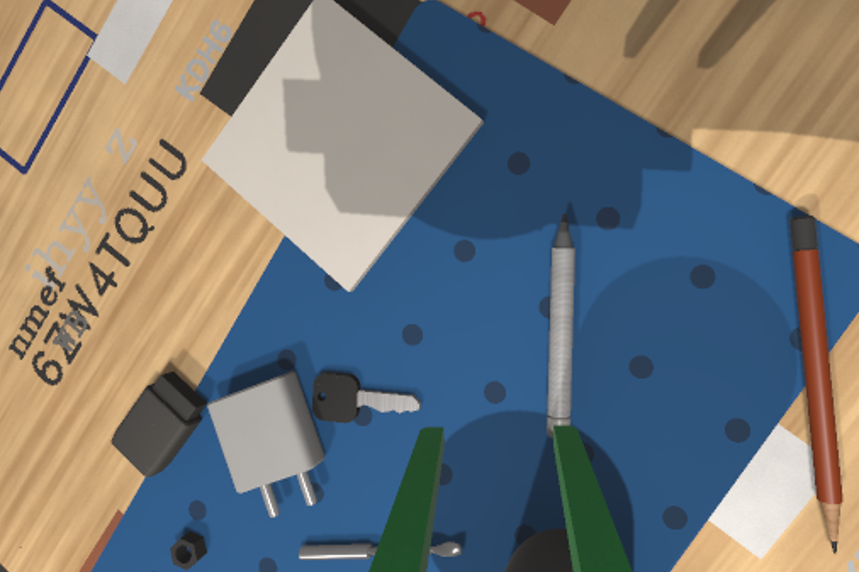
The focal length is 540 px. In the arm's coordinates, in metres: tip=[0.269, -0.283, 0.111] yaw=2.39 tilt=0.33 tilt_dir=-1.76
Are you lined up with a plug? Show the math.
Plug: pixel (269, 437)
Going straight down, the gripper lands at: (543, 347)
Error right in the picture: about -0.116 m
Error up in the picture: about -0.039 m
Picture right, in the arm's axes = (cos(yaw), sin(yaw)) = (cos(2.39), sin(2.39)) = (-0.731, 0.683)
Picture up, in the arm's axes = (-sin(yaw), cos(yaw)) = (-0.683, -0.731)
Move = error right * picture right + error up * picture up = -0.116 * (-0.731, 0.683) + (-0.039) * (-0.683, -0.731) = (0.111, -0.051) m
Goal = tip + move = (0.269, -0.283) + (0.111, -0.051) = (0.380, -0.334) m
Distance to move = sqrt(0.111^2 + (-0.051)^2) = 0.122 m
Lined up (within 0.02 m)? 0.122 >= 0.02, so no
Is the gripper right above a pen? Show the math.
Pen: pixel (561, 330)
Going straight down, the gripper lands at: (543, 347)
Error right in the picture: about 0.007 m
Error up in the picture: about 0.008 m
Picture right, in the arm's axes = (cos(yaw), sin(yaw)) = (cos(2.39), sin(2.39)) = (-0.731, 0.683)
Picture up, in the arm's axes = (-sin(yaw), cos(yaw)) = (-0.683, -0.731)
Move = error right * picture right + error up * picture up = 0.007 * (-0.731, 0.683) + 0.008 * (-0.683, -0.731) = (-0.011, -0.001) m
Goal = tip + move = (0.269, -0.283) + (-0.011, -0.001) = (0.258, -0.284) m
Distance to move = sqrt((-0.011)^2 + (-0.001)^2) = 0.011 m
Lined up (within 0.02 m)? 0.011 < 0.02, so yes
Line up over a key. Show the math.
Key: pixel (352, 398)
Going straight down, the gripper lands at: (543, 347)
Error right in the picture: about -0.084 m
Error up in the picture: about -0.023 m
Picture right, in the arm's axes = (cos(yaw), sin(yaw)) = (cos(2.39), sin(2.39)) = (-0.731, 0.683)
Picture up, in the arm's axes = (-sin(yaw), cos(yaw)) = (-0.683, -0.731)
Move = error right * picture right + error up * picture up = -0.084 * (-0.731, 0.683) + (-0.023) * (-0.683, -0.731) = (0.077, -0.041) m
Goal = tip + move = (0.269, -0.283) + (0.077, -0.041) = (0.346, -0.324) m
Distance to move = sqrt(0.077^2 + (-0.041)^2) = 0.087 m
Lined up before the move (within 0.02 m)? 0.087 >= 0.02, so no
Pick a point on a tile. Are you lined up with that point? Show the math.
Tile: pixel (340, 141)
Going straight down, the gripper lands at: (543, 347)
Error right in the picture: about -0.086 m
Error up in the picture: about 0.088 m
Picture right, in the arm's axes = (cos(yaw), sin(yaw)) = (cos(2.39), sin(2.39)) = (-0.731, 0.683)
Picture up, in the arm's axes = (-sin(yaw), cos(yaw)) = (-0.683, -0.731)
Move = error right * picture right + error up * picture up = -0.086 * (-0.731, 0.683) + 0.088 * (-0.683, -0.731) = (0.003, -0.123) m
Goal = tip + move = (0.269, -0.283) + (0.003, -0.123) = (0.272, -0.406) m
Distance to move = sqrt(0.003^2 + (-0.123)^2) = 0.123 m
Lined up (within 0.02 m)? 0.123 >= 0.02, so no
